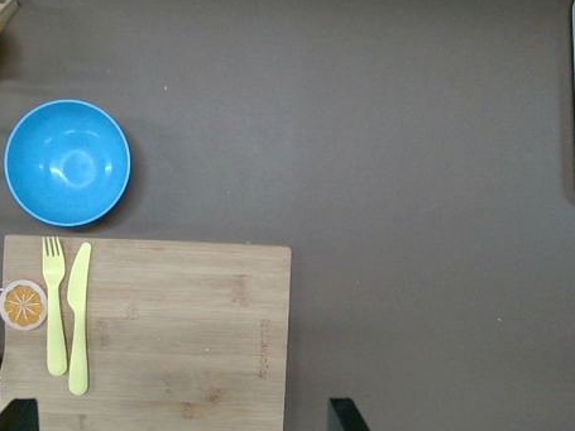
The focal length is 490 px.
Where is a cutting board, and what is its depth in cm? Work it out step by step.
Position in the image: (187, 316)
Opposite edges: (5, 337), (285, 349)
Size in the image = sqrt((285 - 5)^2 + (349 - 337)^2) = 280 px
True size ≈ 32.3 cm
Depth = focal length * true size / size in the image = 490 * 32.3 / 280 = 56.5 cm
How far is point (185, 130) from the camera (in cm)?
57.4
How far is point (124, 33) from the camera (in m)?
0.573
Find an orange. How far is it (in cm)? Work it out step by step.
Position in the image: (24, 301)
Opposite edges: (23, 279), (23, 329)
Size in the image = 329 - 279 = 50 px
True size ≈ 5.6 cm
Depth = focal length * true size / size in the image = 490 * 5.6 / 50 = 54.9 cm
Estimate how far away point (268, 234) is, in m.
0.573
